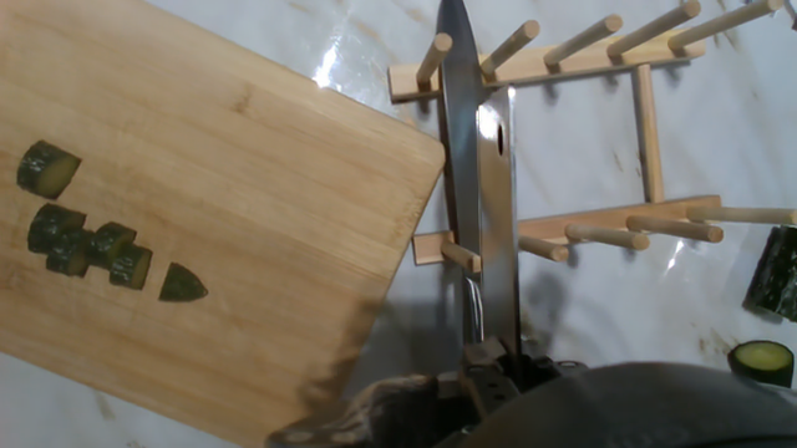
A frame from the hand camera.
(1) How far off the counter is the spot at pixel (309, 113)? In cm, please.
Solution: ~2 centimeters
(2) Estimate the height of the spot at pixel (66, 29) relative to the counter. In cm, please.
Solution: ~2 centimeters
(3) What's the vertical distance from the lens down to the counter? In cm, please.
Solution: ~38 centimeters
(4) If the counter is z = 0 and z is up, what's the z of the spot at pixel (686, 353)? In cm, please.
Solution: ~0 centimeters
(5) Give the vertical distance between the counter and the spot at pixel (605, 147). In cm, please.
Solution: ~0 centimeters
